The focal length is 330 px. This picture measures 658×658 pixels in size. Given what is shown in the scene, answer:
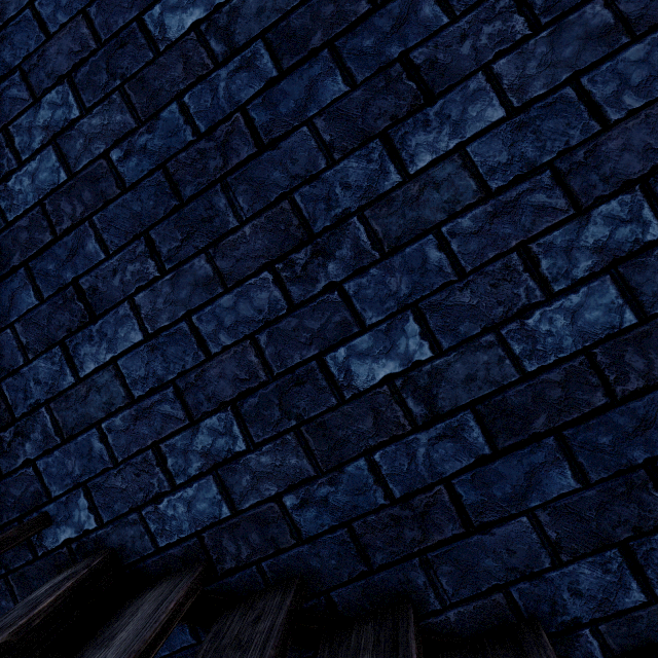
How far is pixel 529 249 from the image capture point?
104cm

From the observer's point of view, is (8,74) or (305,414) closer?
(305,414)

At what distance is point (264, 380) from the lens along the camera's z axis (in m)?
1.21

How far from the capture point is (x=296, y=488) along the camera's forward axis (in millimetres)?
1187

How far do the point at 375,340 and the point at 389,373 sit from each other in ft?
0.40

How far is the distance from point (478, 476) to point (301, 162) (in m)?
1.23

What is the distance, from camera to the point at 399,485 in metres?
1.12

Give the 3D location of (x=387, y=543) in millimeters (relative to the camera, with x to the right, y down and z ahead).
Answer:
(199, 736, 1129)

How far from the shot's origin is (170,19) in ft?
4.14

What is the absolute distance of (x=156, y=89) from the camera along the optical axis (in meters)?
1.28

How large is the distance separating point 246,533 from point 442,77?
68.2 inches

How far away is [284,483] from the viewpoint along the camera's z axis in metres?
1.20

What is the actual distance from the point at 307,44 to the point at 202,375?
1255 mm

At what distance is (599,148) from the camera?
1.00 metres

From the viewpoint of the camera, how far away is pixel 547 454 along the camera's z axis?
1.03m

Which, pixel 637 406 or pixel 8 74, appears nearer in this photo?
pixel 637 406

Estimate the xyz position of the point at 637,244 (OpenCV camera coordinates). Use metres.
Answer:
(0.92, -0.25, 0.98)

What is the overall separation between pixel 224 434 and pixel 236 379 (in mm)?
213

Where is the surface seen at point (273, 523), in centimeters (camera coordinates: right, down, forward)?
(-20, 71, 120)

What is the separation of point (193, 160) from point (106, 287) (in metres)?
0.61
